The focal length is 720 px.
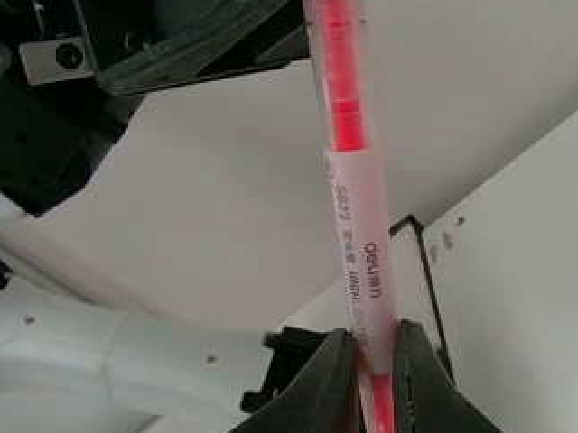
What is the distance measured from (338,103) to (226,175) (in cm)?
61.0

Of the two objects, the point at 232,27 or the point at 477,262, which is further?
the point at 477,262

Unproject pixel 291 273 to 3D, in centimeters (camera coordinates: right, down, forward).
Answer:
(0.5, 6.2, 78.8)

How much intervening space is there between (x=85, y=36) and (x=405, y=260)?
0.568 meters

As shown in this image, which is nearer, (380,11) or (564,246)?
(564,246)

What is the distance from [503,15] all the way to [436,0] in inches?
2.50

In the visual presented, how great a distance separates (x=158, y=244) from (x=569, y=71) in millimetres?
450

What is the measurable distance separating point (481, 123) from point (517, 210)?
10.9 cm

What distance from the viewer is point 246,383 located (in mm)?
446

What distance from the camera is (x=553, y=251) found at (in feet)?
1.799

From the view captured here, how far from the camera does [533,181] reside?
0.630 m

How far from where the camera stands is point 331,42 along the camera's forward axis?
11.5cm

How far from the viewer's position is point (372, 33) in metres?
0.646

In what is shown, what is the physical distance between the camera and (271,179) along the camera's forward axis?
728 mm

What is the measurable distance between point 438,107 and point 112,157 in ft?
1.031

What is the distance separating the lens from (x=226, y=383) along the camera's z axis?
1.468 ft

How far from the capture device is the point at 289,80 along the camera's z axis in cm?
67.0

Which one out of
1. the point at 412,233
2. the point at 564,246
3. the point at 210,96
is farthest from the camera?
the point at 412,233

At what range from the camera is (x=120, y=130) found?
32.2cm

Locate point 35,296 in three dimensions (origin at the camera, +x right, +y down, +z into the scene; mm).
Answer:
(-160, 52, 486)

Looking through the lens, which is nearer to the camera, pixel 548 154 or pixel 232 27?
pixel 232 27

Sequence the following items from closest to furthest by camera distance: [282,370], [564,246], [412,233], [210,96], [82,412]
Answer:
[282,370], [564,246], [210,96], [412,233], [82,412]

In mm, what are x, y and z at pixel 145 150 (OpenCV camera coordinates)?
(-134, -62, 714)
